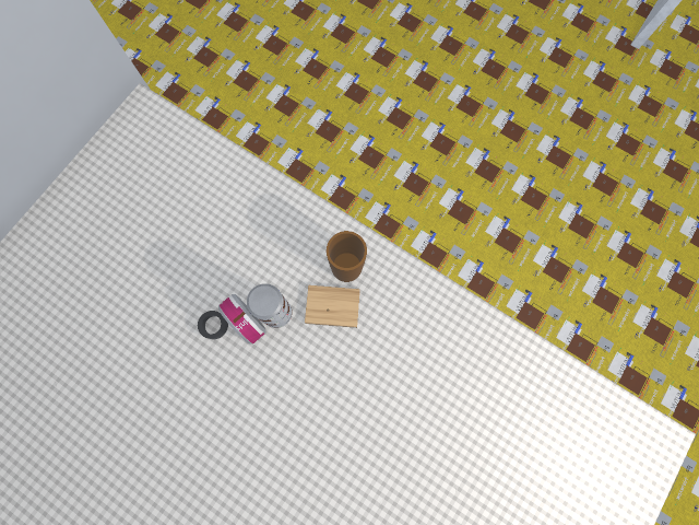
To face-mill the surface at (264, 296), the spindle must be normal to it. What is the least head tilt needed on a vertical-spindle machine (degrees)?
around 0 deg
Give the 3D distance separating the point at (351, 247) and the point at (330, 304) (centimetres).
around 10.4cm
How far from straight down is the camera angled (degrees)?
around 14 deg
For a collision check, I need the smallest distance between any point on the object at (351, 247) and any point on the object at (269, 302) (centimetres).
around 8.8cm
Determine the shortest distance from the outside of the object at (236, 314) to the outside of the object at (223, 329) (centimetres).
around 0.6cm
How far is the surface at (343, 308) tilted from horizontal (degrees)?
around 0 deg
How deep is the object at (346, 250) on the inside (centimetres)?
around 10.4cm
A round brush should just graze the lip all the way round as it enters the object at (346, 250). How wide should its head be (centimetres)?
around 5.6cm
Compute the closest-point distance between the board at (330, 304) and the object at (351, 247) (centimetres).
around 1.2cm
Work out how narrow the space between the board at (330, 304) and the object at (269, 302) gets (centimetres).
around 2.4cm
